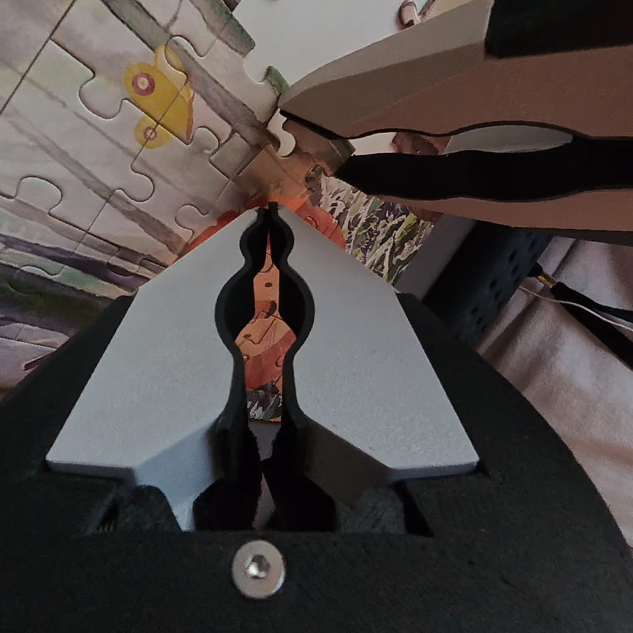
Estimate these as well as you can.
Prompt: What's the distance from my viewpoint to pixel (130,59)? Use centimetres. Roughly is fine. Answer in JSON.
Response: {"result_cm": 10}

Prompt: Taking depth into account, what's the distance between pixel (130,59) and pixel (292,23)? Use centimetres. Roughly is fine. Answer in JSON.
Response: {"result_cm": 5}

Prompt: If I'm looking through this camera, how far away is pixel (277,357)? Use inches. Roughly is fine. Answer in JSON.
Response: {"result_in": 8}

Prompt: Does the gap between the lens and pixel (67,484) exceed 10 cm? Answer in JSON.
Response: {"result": false}

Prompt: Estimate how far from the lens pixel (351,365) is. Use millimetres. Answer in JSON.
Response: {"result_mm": 83}

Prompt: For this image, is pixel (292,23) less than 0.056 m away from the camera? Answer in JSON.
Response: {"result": false}

